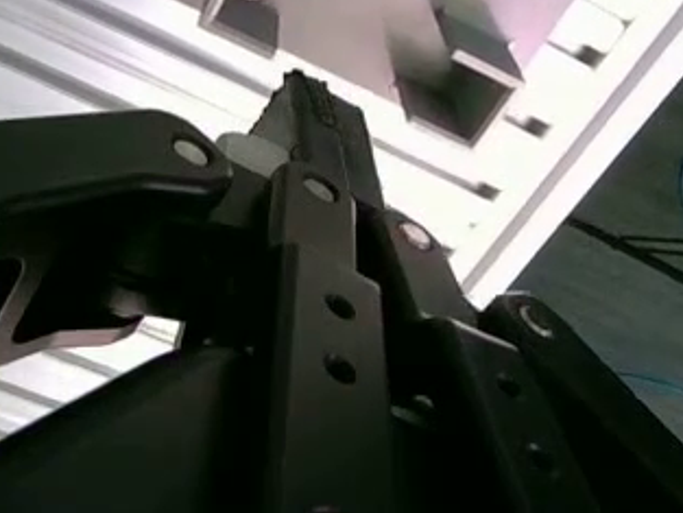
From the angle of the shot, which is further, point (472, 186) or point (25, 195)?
point (472, 186)

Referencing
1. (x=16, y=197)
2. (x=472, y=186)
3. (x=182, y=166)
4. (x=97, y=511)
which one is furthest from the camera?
(x=472, y=186)

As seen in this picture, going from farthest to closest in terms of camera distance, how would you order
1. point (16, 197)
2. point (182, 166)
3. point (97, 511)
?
point (182, 166) > point (16, 197) > point (97, 511)

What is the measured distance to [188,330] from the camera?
0.116m

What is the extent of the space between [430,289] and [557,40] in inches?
11.46

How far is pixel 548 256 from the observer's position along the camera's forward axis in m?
1.490

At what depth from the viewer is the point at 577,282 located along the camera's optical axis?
1523 millimetres

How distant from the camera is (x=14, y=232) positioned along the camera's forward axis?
9.1cm

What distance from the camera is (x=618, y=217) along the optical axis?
4.767 feet

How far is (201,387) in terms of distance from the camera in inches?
3.37

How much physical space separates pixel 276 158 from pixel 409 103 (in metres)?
0.230

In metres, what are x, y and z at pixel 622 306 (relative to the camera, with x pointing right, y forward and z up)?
(0.481, 1.559, -0.083)

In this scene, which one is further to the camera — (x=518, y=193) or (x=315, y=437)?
(x=518, y=193)

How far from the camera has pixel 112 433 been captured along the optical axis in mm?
75

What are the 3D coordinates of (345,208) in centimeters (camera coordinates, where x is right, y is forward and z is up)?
(0.0, 12.3, 0.7)

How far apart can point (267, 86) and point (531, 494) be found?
1.055ft

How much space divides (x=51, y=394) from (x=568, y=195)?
0.998 ft

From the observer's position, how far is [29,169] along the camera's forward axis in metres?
0.095

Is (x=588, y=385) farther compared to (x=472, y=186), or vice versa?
(x=472, y=186)

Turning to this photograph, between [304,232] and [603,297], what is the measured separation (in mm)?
1504

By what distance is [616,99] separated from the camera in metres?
0.404

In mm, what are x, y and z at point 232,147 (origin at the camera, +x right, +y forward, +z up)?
(-17, 136, 17)

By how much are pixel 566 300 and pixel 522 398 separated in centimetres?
149.2
